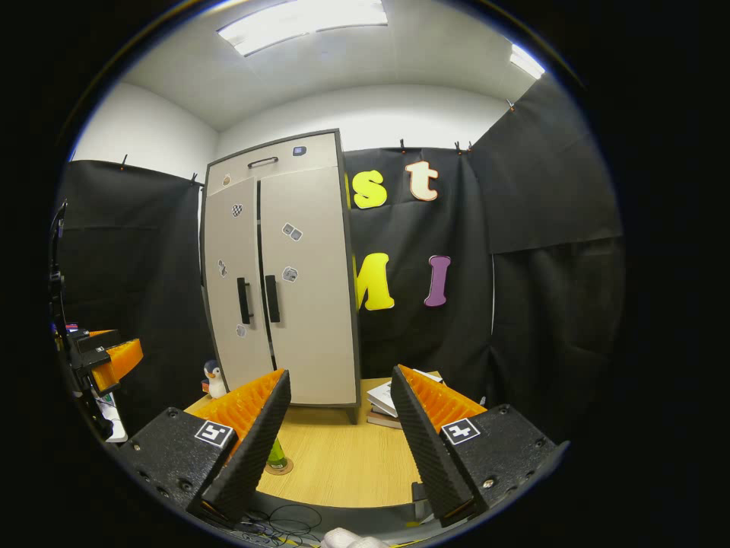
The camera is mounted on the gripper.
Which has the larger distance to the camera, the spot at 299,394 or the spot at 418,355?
It would be the spot at 418,355.
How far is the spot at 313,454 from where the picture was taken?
It's roughly 43.7 cm from the lens.
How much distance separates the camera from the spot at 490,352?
The depth is 112.0 cm.
